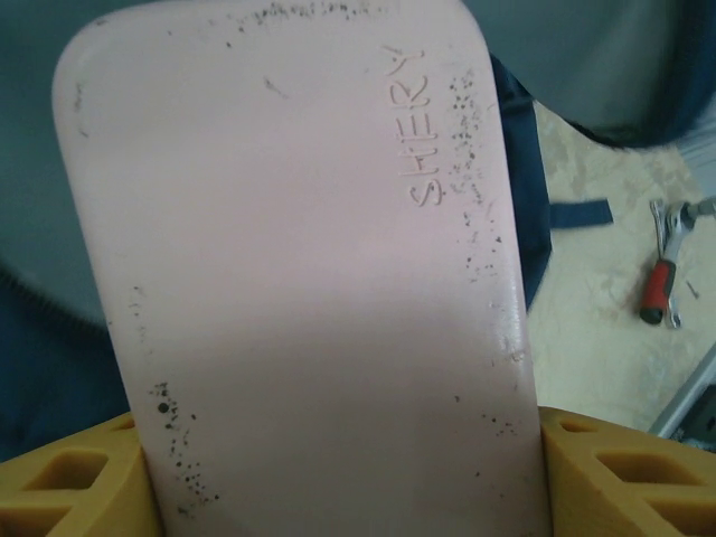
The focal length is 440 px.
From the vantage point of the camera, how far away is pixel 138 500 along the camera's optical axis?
6.5cm

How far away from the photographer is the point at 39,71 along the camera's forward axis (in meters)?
0.18

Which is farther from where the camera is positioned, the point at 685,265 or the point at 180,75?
the point at 685,265

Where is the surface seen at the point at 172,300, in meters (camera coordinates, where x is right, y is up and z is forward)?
(-0.028, -0.005, 0.066)

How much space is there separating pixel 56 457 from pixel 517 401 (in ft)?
0.25

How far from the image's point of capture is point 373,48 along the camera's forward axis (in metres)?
0.07

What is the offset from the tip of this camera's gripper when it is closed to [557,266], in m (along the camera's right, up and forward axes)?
(0.169, 0.033, 0.266)

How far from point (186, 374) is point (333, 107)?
0.154ft

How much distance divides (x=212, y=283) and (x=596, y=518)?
0.07 m

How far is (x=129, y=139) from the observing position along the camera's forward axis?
0.210 ft

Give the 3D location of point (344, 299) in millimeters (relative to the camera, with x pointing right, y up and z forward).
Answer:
(-1, -5, 68)

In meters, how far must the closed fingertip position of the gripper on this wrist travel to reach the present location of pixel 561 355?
0.30

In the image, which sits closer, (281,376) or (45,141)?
(281,376)

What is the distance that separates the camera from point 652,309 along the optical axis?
0.37 metres

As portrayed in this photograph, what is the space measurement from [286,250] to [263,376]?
0.79 inches

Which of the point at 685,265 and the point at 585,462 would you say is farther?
the point at 685,265

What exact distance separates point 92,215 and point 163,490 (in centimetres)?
4.5

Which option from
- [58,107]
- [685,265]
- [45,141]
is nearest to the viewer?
[58,107]

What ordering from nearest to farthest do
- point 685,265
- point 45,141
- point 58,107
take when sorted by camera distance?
1. point 58,107
2. point 45,141
3. point 685,265

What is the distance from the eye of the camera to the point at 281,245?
66 millimetres

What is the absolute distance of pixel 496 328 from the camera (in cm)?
7.1

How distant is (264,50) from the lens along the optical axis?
6.5 centimetres

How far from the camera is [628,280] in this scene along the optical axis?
393 mm

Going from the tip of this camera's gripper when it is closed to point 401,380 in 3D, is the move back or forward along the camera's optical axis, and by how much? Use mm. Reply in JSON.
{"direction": "back", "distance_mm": 24}

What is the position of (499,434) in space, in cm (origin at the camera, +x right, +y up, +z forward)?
(2.4, -2.8, 7.2)

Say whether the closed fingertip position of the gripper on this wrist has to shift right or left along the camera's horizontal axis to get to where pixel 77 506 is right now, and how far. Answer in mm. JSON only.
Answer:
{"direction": "left", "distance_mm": 39}

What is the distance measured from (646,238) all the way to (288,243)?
0.45 meters
